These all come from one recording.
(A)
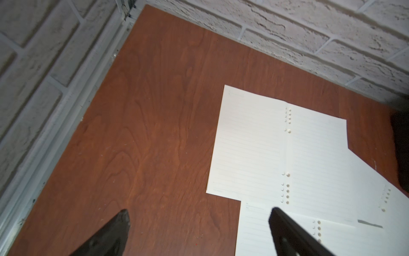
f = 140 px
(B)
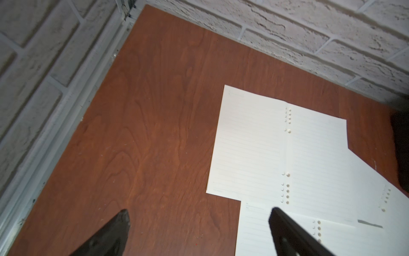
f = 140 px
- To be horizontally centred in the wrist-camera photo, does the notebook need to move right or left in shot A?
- left
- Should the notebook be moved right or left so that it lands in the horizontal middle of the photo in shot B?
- left
